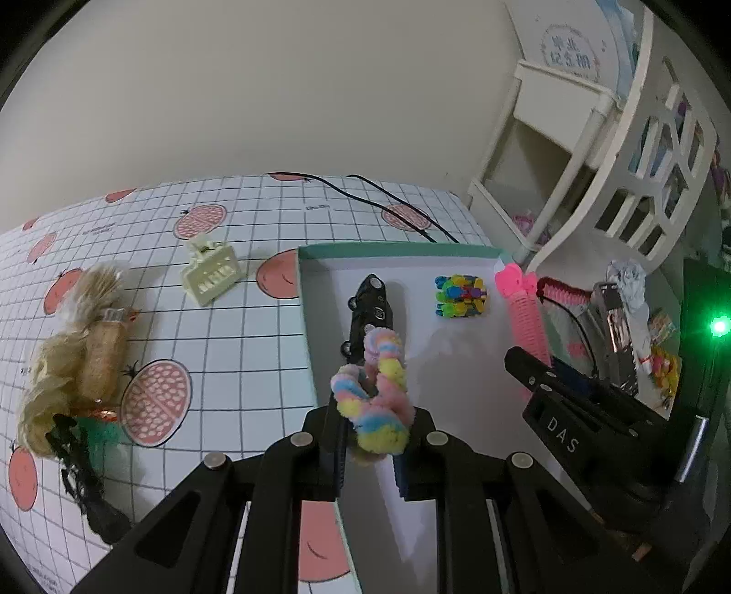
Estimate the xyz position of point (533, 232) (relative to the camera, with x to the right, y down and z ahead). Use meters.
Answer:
(0.248, -0.121, 0.346)

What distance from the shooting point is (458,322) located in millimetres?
248

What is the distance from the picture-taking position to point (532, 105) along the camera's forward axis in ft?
0.967

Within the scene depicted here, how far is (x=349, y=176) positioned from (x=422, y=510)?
43.1cm

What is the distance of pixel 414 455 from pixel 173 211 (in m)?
0.371

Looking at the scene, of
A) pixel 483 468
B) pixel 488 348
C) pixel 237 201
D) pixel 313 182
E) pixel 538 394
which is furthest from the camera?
pixel 313 182

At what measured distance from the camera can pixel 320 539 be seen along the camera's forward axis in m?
0.129

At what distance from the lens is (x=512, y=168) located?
1.568 feet

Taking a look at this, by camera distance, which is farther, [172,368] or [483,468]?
[172,368]

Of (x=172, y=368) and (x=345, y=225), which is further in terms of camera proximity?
(x=345, y=225)

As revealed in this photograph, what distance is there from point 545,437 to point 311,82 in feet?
1.583

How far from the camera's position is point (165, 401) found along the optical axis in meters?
0.158

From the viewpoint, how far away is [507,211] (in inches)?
21.28

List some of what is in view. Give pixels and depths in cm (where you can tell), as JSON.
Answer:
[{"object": "teal-rimmed white tray", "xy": [392, 249], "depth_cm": 25.9}, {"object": "blonde hairpiece", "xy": [77, 352]}, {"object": "fuzzy pastel rainbow hair tie", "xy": [373, 397]}, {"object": "black hair clip", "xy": [85, 479]}]

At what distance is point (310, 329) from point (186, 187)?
303mm

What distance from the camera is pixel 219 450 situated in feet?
0.492

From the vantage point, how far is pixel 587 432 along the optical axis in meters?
0.075

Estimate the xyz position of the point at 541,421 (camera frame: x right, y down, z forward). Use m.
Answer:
(0.078, 0.047, 0.100)
